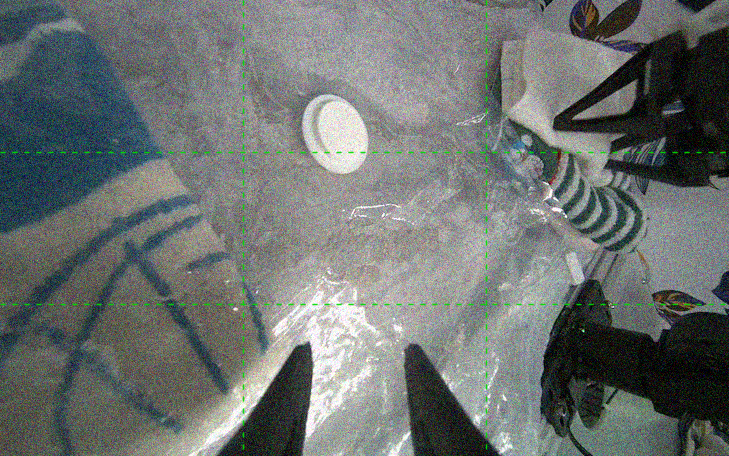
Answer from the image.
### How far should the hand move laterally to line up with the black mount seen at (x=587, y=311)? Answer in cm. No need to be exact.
31 centimetres right

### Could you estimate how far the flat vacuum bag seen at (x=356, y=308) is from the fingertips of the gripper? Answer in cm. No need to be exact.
~9 centimetres

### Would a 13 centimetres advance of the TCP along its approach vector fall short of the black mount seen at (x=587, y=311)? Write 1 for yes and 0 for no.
1

